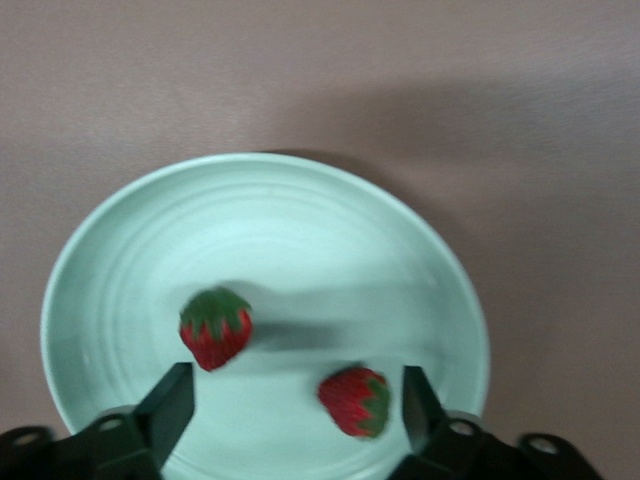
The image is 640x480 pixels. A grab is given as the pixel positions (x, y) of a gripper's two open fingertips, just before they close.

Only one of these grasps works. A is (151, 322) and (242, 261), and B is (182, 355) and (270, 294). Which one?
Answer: B

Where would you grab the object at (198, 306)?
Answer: [[180, 343], [263, 300]]

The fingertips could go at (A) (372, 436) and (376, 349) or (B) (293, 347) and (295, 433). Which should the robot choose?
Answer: A

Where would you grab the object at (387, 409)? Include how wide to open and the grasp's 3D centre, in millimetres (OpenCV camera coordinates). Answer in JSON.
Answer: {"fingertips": [[352, 327], [361, 455]], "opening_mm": 74, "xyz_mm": [17, 74, 190]}

